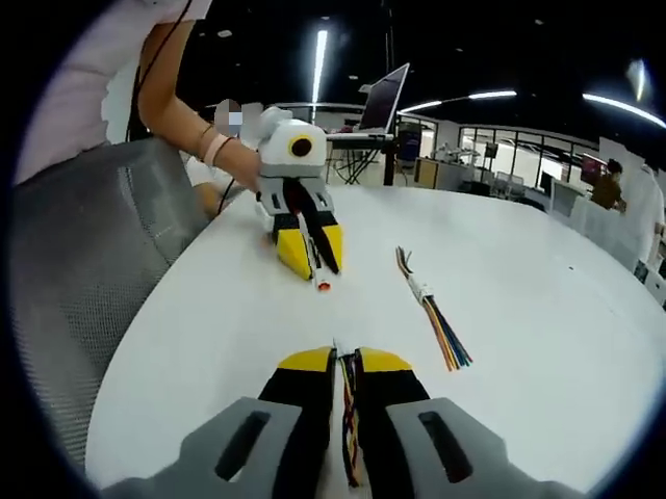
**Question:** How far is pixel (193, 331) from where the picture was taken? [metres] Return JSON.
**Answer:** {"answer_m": 0.128}

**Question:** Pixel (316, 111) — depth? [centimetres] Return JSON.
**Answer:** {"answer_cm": 506.6}

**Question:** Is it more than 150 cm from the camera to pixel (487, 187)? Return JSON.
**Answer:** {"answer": true}

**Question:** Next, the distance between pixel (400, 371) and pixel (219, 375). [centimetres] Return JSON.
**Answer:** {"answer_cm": 10.2}

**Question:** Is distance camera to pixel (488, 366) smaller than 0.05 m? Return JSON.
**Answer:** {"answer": false}

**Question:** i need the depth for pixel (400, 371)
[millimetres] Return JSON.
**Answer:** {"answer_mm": 83}

